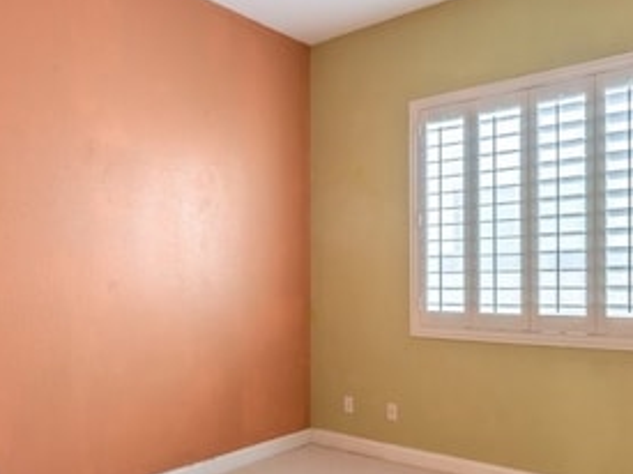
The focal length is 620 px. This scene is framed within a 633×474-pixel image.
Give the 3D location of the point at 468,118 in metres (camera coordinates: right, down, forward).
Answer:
(0.89, -0.68, 3.84)

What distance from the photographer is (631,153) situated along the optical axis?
319cm

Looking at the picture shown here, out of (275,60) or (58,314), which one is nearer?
(58,314)

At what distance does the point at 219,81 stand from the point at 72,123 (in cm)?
112

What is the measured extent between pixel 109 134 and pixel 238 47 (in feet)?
3.99

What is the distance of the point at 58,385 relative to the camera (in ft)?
9.70

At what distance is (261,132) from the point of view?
14.0 feet

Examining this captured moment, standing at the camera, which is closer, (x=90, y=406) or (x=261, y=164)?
(x=90, y=406)

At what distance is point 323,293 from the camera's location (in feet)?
14.7

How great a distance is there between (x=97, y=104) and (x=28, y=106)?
38 centimetres

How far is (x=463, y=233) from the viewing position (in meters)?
3.78

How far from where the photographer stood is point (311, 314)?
4539mm

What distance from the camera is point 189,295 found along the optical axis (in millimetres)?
3685

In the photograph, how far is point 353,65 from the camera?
446cm

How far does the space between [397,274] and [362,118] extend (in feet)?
3.63

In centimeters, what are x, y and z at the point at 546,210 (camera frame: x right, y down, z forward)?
(123, -12, 343)

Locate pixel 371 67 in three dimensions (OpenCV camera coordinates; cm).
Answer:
(36, -111, 436)

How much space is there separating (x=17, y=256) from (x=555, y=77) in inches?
114

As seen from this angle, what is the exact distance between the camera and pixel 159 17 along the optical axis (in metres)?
3.63

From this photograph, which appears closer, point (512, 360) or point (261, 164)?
point (512, 360)

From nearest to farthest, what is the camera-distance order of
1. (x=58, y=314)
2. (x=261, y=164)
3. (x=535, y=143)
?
(x=58, y=314) < (x=535, y=143) < (x=261, y=164)

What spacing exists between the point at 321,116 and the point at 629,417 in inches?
110

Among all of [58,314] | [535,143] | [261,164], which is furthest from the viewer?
[261,164]
